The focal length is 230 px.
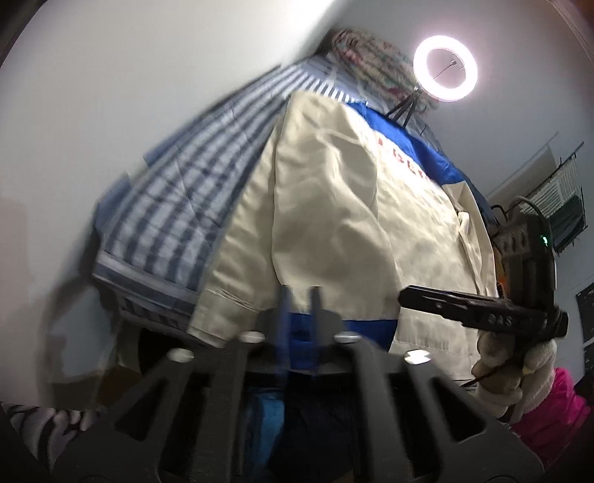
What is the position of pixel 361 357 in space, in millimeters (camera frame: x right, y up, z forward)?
(21, -41, 64)

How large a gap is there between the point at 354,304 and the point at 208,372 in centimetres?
14.4

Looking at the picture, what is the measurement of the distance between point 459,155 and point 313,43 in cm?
166.6

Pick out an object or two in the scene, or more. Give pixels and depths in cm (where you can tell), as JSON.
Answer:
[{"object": "striped bed cover", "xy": [175, 193], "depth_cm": 20.6}, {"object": "cream jacket", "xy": [334, 208], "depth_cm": 21.7}, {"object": "lit ring light", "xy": [444, 69]}, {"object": "dark rack", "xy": [561, 212]}]

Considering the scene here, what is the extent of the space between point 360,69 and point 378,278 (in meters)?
1.336

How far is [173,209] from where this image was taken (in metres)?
0.199

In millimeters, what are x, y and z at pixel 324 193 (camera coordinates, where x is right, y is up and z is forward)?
(27, 43, 230)

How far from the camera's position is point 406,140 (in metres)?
0.631

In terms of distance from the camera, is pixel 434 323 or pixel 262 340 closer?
pixel 262 340

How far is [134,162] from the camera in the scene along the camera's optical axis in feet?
0.657

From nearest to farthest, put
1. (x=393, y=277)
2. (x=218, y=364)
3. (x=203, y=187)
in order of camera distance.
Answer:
(x=218, y=364) < (x=393, y=277) < (x=203, y=187)

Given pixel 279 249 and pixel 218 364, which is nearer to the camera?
pixel 218 364

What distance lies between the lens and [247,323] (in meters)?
0.185

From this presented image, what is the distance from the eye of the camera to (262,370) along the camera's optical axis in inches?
2.48

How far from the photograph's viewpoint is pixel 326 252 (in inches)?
8.03

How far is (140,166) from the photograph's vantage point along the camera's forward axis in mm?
206

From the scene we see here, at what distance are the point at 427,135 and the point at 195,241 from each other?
57.59 inches

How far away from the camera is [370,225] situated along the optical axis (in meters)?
0.214
